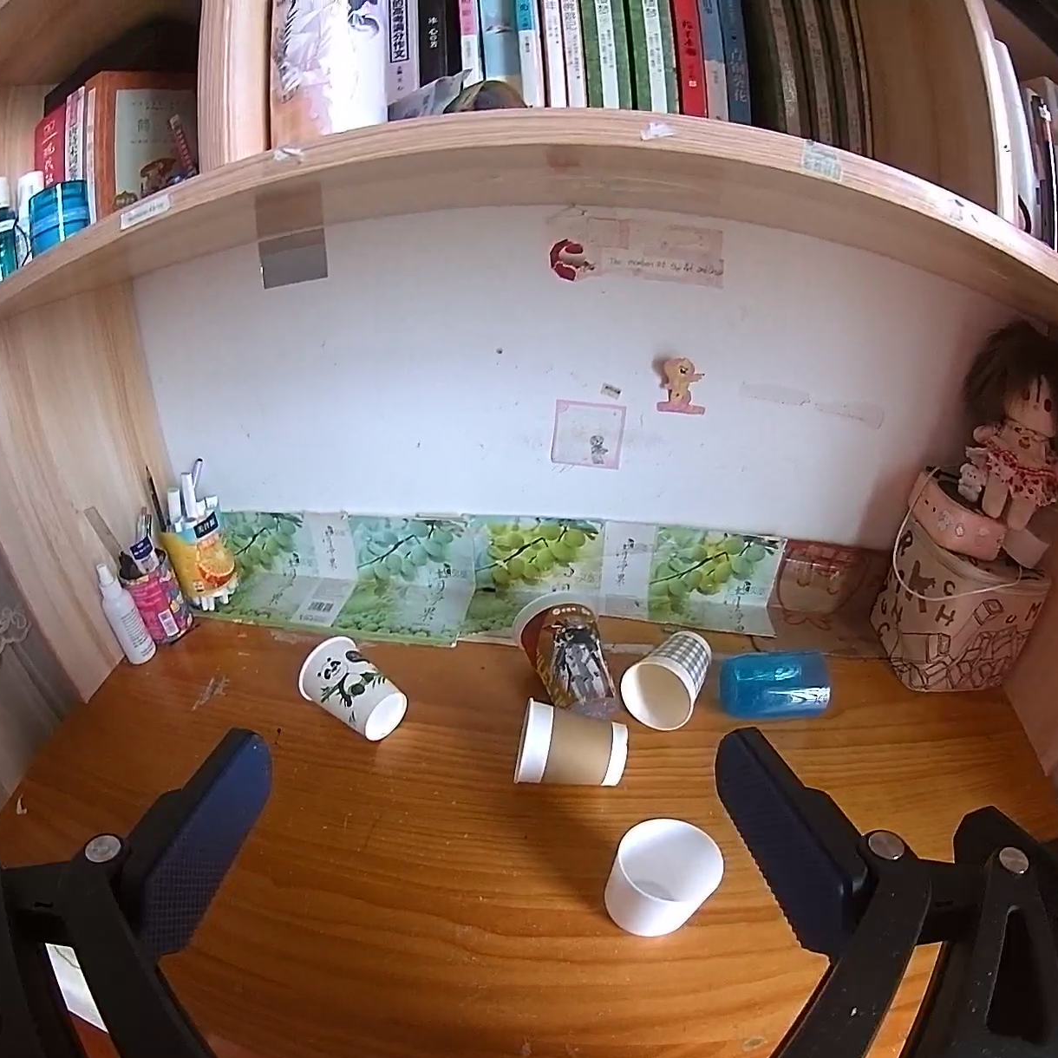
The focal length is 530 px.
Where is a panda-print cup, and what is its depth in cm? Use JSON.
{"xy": [353, 688], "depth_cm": 46.3}
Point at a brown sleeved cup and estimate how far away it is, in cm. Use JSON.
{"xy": [571, 754], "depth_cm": 40.1}
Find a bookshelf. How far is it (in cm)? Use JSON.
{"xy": [487, 146], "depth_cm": 16.8}
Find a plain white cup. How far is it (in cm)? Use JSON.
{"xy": [662, 877], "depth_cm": 29.2}
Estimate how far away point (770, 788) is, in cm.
8.2
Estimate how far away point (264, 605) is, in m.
0.662
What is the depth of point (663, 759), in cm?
44.9
